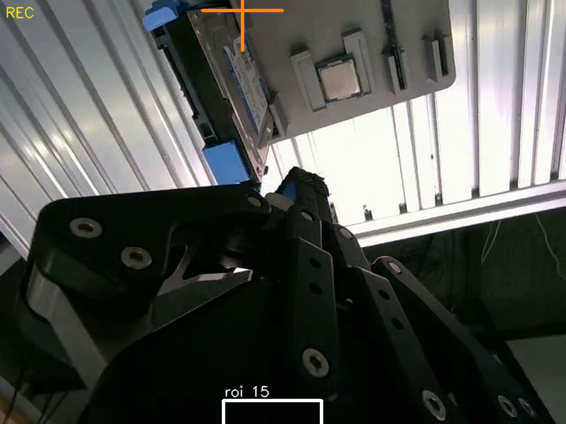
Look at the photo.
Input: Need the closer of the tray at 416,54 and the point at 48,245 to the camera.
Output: point at 48,245
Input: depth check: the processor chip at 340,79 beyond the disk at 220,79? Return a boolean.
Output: true
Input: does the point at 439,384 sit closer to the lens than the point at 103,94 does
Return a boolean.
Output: true
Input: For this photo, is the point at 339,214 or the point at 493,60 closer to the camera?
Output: point at 493,60
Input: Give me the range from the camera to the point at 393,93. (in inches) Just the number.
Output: 12.9
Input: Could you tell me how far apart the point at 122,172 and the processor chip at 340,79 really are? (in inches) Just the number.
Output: 10.2
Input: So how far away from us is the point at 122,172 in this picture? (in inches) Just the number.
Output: 15.6
